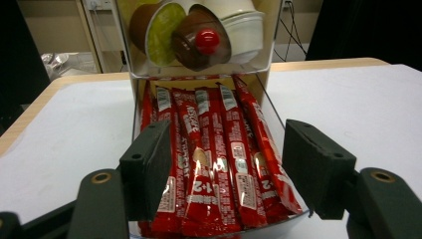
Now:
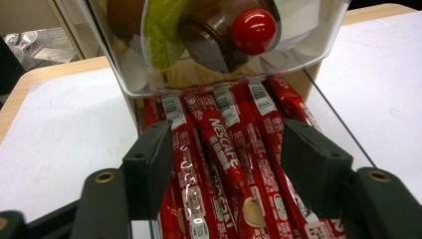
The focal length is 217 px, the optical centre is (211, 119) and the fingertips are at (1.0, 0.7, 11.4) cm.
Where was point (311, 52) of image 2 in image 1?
[260, 66]
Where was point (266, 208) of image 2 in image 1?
[213, 163]
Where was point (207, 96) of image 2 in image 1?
[190, 94]
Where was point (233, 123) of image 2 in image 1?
[203, 112]
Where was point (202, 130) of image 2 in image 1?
[180, 112]
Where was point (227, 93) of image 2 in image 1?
[204, 93]
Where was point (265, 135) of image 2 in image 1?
[224, 121]
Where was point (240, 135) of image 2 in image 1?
[206, 119]
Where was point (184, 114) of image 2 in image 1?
[170, 102]
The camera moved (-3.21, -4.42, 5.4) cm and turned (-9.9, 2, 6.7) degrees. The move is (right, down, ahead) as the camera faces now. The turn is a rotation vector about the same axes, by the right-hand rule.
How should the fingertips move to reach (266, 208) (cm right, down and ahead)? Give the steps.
Match in image 1: (213, 163)
Lens distortion: small
Without the rotation = (213, 163) rotated by (9.9, -2, -6.7) degrees = (208, 125)
Parallax in y = 125 - 208 = -83 px
Pixels from centre = 125 - 119 = 6 px
Depth = (focal length × move down - pixels from centre × move ahead) / parallax = (217 × (-4.42) - 6 × 5.4) / (-83) = (-959.14 - 32.4) / (-83) = -991.54 / (-83) = 11.9 cm
Right of the camera = (x - centre x) × depth / focal length = (266 - 211) × 11.9 / 217 = 3.0 cm
Down from the camera = (y - centre y) × depth / focal length = (208 - 119) × 11.9 / 217 = 4.9 cm
From the fingertips = (right, down, depth) - fingertips = (3.0, 4.9, 11.9) - (1.0, 0.7, 11.4) = (2.0, 4.2, 0.5) cm
Between the fingers? no
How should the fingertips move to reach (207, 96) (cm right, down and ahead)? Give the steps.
Match in image 1: (190, 94)
Lens distortion: small
Without the rotation = (190, 94) rotated by (9.9, -2, -6.7) degrees = (176, 58)
Parallax in y = 58 - 96 = -38 px
Pixels from centre = 58 - 119 = -61 px
Depth = (focal length × move down - pixels from centre × move ahead) / parallax = (217 × (-4.42) - (-61) × 5.4) / (-38) = (-959.14 - (-329.4)) / (-38) = -629.74 / (-38) = 16.6 cm
Right of the camera = (x - centre x) × depth / focal length = (207 - 211) × 16.6 / 217 = -0.3 cm
Down from the camera = (y - centre y) × depth / focal length = (96 - 119) × 16.6 / 217 = -1.8 cm
From the fingertips = (right, down, depth) - fingertips = (-0.3, -1.8, 16.6) - (1.0, 0.7, 11.4) = (-1.3, -2.5, 5.2) cm
Between the fingers? no
